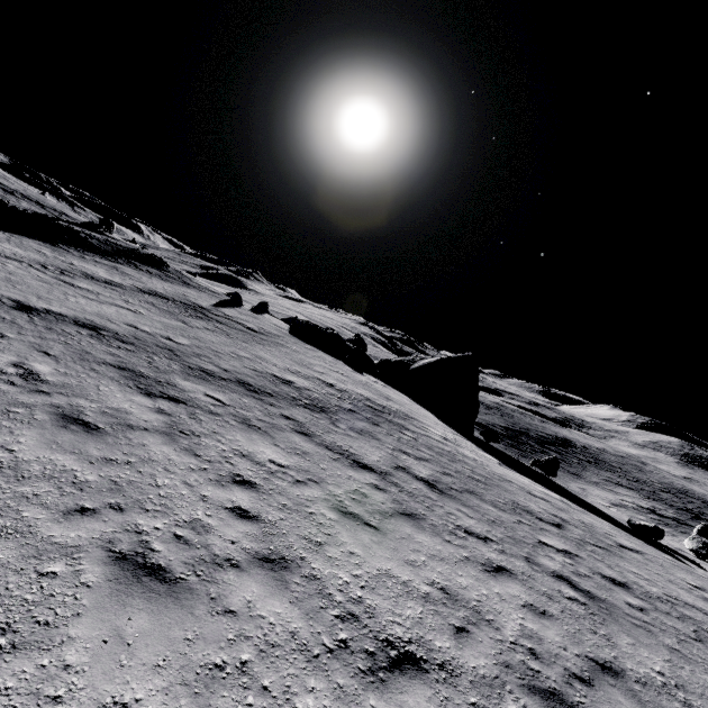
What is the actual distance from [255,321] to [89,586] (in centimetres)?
2921

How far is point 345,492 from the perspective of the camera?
8.53m

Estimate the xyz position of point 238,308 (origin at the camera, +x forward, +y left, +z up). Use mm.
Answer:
(36099, 11538, 4485)

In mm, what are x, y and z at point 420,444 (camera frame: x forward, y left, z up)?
(15212, -2836, -3862)

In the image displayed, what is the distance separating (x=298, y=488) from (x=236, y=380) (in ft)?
23.7

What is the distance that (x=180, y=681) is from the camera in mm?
3485

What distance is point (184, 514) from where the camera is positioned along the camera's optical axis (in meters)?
5.75

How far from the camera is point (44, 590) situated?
382cm

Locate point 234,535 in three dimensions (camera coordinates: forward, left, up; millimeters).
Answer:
(5705, 1893, -2887)

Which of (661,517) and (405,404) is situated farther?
(661,517)

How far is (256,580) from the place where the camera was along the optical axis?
5016mm

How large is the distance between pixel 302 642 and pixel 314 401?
11.0m

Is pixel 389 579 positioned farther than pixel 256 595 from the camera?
Yes

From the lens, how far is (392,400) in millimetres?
23775

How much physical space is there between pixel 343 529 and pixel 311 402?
8.14 m

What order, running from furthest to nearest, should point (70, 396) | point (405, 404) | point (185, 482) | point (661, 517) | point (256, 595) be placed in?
point (661, 517) > point (405, 404) > point (70, 396) > point (185, 482) > point (256, 595)

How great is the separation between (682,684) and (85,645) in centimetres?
931

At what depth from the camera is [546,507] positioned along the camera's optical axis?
1328 centimetres

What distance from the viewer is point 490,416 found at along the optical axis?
2544 inches

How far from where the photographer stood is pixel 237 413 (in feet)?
35.4

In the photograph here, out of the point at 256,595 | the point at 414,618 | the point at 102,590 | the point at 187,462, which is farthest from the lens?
the point at 187,462

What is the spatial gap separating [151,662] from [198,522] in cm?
223
